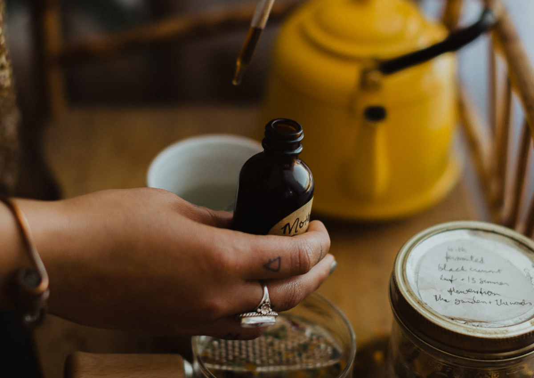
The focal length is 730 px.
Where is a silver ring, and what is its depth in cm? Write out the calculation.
Position in the image: (259, 313)
Opposite edges: (249, 327), (268, 290)
Size in the image = √((268 - 249)² + (327 - 290)²) = 42 px
True size ≈ 1.9 cm
Depth = focal length · true size / size in the image = 730 · 1.9 / 42 = 33.0 cm
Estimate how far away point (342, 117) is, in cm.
45.7
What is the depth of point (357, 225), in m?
0.51
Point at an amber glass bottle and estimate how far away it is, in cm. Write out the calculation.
Position in the image: (275, 184)
Opposite edges: (266, 233), (287, 119)
Size in the image = √((287 - 266)² + (233 - 119)²) = 116 px
True size ≈ 5.3 cm
Depth = focal length · true size / size in the image = 730 · 5.3 / 116 = 33.4 cm
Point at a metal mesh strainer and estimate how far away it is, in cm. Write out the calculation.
Position in the image: (275, 350)
Opposite edges: (201, 357), (337, 343)
Size in the image = √((337 - 201)² + (357 - 343)²) = 137 px
True size ≈ 7.3 cm
Depth = focal length · true size / size in the image = 730 · 7.3 / 137 = 38.9 cm
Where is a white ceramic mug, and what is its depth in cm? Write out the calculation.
Position in the image: (203, 168)
Opposite edges: (147, 181), (262, 150)
Size in the image = √((262 - 147)² + (181 - 150)²) = 119 px
True size ≈ 7.1 cm
Depth = focal length · true size / size in the image = 730 · 7.1 / 119 = 43.6 cm
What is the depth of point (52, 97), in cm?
61.5
